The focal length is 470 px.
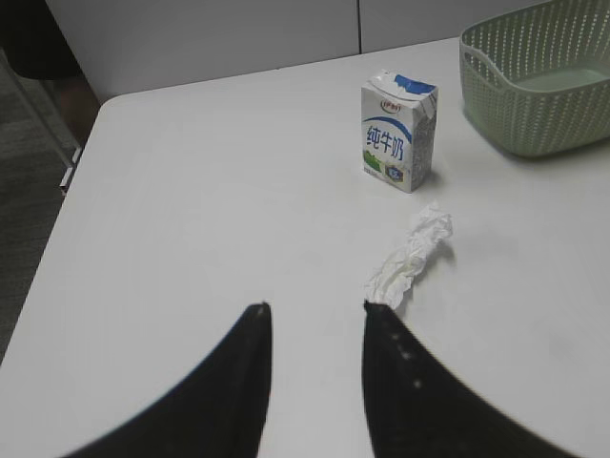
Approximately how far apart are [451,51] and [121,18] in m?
0.441

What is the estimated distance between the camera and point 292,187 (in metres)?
0.501

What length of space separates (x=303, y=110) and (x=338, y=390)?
365 mm

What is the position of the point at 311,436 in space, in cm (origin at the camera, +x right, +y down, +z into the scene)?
(0.4, 15.3, 32.4)

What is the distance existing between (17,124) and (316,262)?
202.9 cm

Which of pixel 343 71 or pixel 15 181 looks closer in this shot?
pixel 343 71

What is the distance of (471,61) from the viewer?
50.5 cm

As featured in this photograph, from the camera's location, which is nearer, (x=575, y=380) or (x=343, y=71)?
(x=575, y=380)

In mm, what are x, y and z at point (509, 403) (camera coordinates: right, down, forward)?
(138, 128, 320)

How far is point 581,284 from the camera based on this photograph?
1.223ft

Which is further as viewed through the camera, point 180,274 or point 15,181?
point 15,181

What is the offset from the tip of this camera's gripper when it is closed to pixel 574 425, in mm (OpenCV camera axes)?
(171, 105, 185)

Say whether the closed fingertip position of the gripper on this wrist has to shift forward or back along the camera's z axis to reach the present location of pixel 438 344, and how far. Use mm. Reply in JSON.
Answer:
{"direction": "forward", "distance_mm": 235}

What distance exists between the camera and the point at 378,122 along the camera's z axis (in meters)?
0.436

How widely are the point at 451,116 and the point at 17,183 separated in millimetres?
1673

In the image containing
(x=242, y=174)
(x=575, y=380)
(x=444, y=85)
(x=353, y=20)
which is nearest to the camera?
(x=575, y=380)

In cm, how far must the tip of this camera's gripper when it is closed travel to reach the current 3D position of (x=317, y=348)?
25.9

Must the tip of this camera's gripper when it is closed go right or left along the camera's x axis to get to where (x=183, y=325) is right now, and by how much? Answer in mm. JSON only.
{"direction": "left", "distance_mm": 106}

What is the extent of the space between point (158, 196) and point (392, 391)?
0.475 meters

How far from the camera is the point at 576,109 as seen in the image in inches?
16.61

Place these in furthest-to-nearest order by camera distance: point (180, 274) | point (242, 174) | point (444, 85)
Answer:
point (444, 85) → point (242, 174) → point (180, 274)

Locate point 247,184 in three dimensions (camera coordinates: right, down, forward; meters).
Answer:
(-0.064, -0.032, 0.514)

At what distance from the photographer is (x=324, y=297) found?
40.0 cm

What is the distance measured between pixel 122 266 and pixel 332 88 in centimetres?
34.6

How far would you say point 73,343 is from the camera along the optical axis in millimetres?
405

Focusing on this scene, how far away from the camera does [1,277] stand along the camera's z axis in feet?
4.590

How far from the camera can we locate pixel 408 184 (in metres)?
0.459
